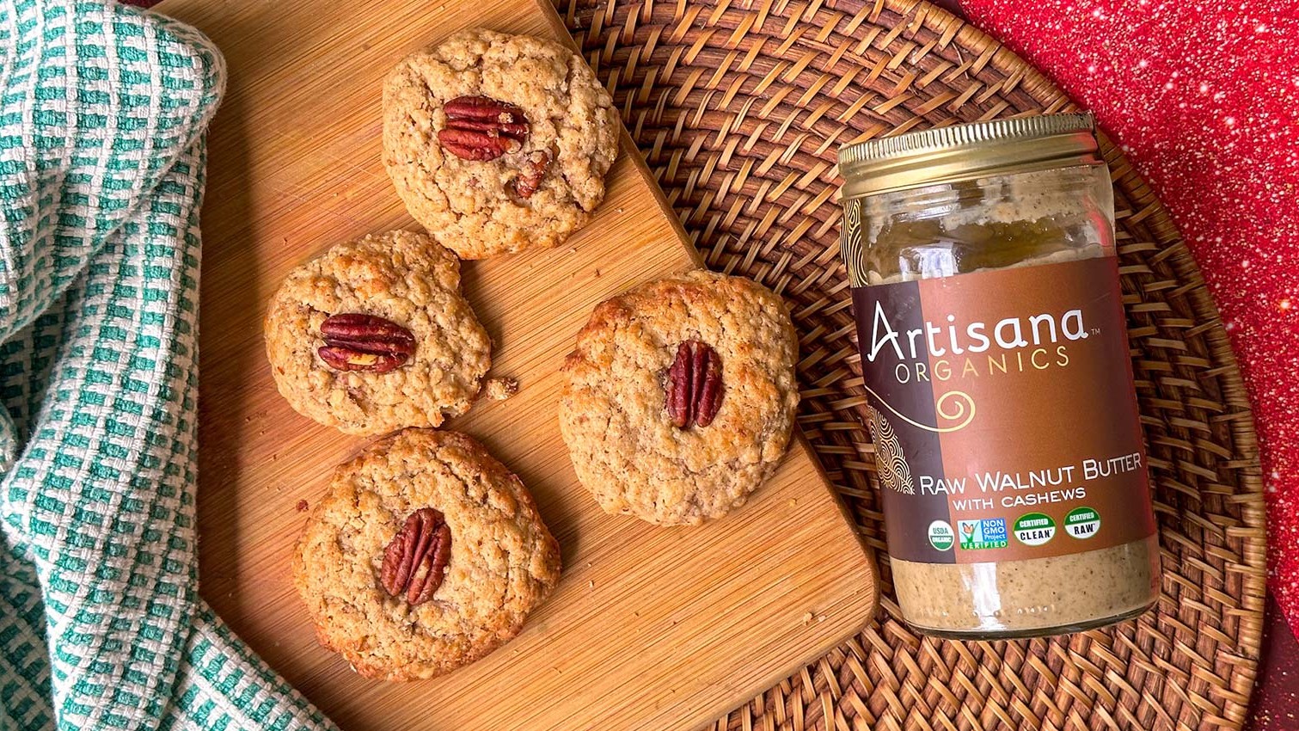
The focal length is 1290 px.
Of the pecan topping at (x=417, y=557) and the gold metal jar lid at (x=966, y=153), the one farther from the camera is the pecan topping.
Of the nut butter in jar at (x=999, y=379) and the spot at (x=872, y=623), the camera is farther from the spot at (x=872, y=623).
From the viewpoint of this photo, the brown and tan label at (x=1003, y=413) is 34.3 centimetres away.
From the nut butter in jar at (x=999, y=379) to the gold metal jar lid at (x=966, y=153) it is 6.0 centimetres.
